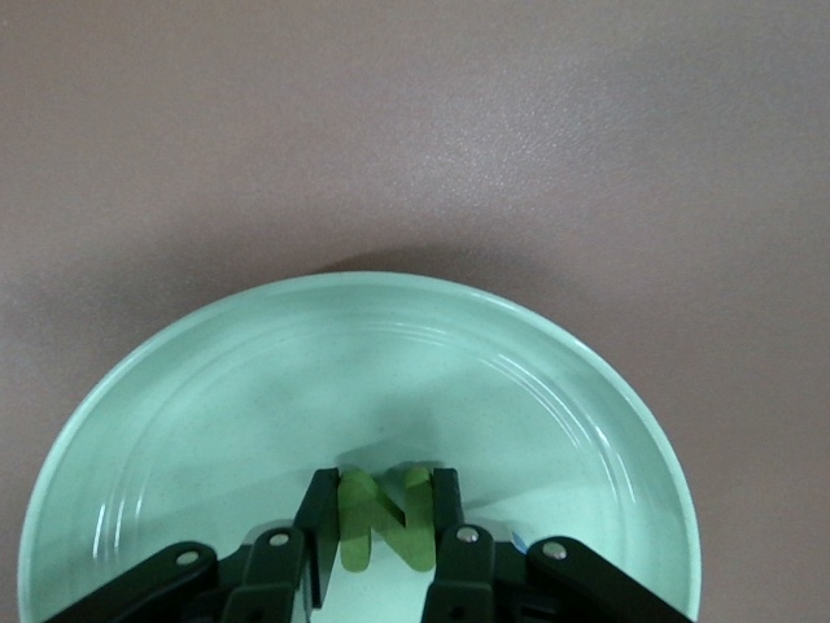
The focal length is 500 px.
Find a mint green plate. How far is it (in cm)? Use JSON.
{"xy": [379, 373], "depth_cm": 15.7}
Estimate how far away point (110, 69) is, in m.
0.14
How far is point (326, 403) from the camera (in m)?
0.16
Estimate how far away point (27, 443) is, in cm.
16.2
